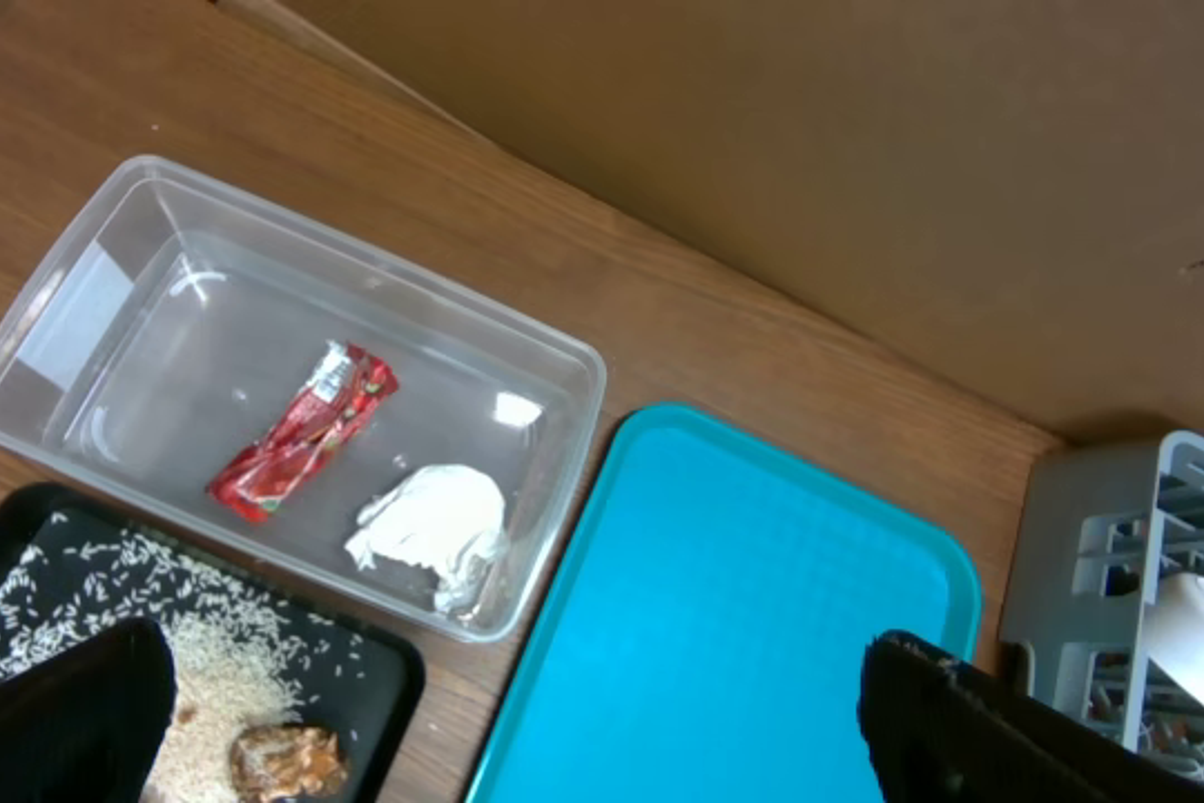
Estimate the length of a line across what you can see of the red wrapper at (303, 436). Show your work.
Real size ≈ 13.0 cm
Opposite edges: (238, 512), (372, 356)
Size in pixels = √((372 - 238)² + (512 - 356)²) = 206 px
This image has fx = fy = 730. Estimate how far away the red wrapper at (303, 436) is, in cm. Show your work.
Distance = focal length × real size / size in pixels = 730 × 13.0 / 206 = 46.1 cm
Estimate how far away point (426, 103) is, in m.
0.589
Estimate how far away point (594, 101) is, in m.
0.510
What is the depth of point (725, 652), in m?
0.508
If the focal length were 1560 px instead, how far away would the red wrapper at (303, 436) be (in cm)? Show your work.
Distance = focal length × real size / size in pixels = 1560 × 13.0 / 206 = 98.4 cm
